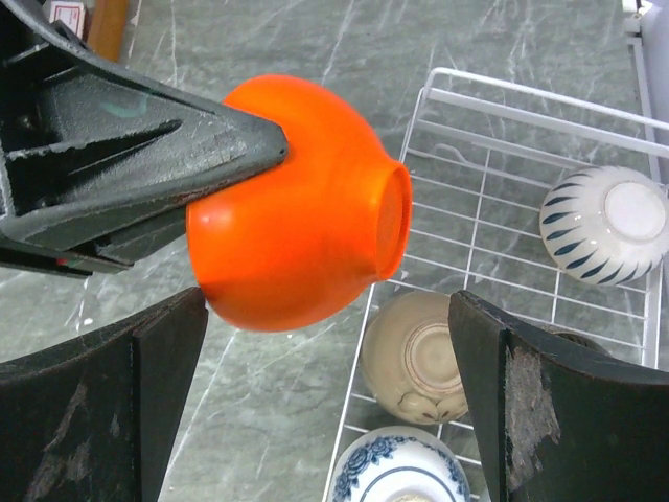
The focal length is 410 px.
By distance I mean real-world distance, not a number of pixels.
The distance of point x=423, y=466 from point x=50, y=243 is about 0.285 meters.
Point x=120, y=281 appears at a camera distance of 0.416 meters.
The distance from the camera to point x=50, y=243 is 0.123 meters.
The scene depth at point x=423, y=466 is 0.303 meters.
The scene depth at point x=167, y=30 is 0.486 meters.
